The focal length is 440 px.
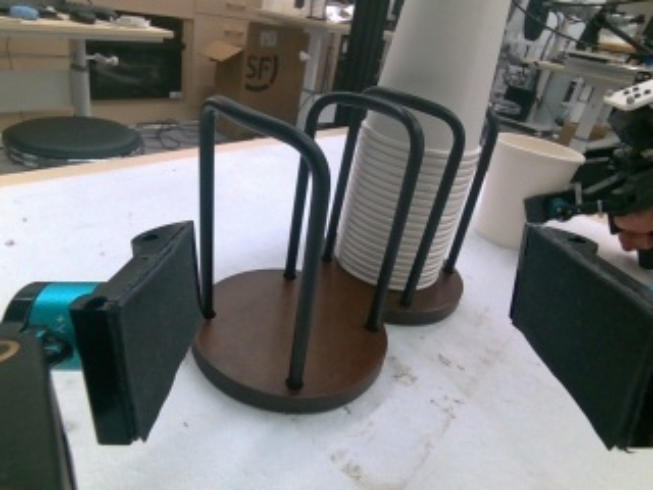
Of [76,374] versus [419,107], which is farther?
[419,107]

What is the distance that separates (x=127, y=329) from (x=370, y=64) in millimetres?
1552

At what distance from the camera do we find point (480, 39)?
233mm

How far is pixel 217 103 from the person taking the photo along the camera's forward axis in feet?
0.54

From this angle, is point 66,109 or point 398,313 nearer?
point 398,313

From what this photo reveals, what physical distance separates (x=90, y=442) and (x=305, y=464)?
0.09m

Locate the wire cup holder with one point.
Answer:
(292, 337)

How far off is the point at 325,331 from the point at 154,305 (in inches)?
6.72

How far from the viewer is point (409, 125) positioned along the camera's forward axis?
0.21m

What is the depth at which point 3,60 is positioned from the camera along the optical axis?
1839 millimetres

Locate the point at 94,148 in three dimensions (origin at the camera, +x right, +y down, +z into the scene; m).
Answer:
(-0.548, -0.229, 1.031)

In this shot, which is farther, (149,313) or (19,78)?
(19,78)

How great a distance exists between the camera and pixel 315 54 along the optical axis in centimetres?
236.2

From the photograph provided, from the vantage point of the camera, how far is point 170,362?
3.46 inches

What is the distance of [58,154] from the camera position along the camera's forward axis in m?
0.99

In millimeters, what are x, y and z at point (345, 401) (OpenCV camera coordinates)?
(9, 75, 213)

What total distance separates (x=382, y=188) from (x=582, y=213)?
0.654ft

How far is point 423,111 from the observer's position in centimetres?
22.9
